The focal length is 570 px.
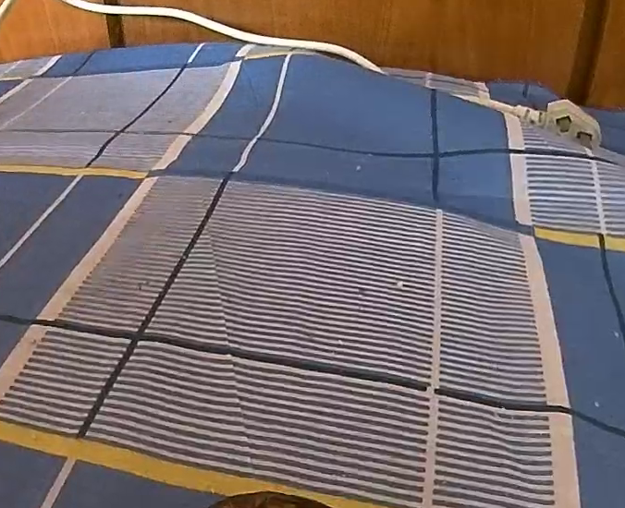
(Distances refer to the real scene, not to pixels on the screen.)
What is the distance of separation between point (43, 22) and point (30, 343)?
420mm

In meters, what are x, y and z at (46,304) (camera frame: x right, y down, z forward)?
(-0.096, 0.014, 0.191)

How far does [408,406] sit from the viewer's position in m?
0.16

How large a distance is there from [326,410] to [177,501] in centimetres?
5.0

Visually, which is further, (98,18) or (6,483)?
(98,18)

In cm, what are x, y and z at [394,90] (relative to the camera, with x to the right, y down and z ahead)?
(4.7, -9.7, 31.9)

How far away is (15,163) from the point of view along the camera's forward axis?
0.941 ft

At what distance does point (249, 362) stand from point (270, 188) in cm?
10.9

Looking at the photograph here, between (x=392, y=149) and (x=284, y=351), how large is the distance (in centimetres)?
15.7

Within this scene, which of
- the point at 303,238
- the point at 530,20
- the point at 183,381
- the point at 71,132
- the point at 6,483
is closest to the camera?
the point at 6,483

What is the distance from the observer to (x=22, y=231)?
0.23 meters

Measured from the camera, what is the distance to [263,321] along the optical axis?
0.612 ft

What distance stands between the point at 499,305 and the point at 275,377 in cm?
9.0

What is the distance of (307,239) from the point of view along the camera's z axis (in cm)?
22.7

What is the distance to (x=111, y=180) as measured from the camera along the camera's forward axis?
267mm

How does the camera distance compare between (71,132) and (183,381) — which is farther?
(71,132)

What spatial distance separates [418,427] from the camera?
6.04 inches

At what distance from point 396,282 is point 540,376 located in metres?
0.06

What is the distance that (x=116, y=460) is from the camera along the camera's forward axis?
0.14 m

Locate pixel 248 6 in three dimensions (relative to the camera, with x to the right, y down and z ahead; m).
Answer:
(-0.046, -0.210, 0.443)

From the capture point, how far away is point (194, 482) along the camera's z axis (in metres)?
0.13

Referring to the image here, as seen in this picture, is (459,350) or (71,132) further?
(71,132)

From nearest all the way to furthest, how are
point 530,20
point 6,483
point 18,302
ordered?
point 6,483
point 18,302
point 530,20
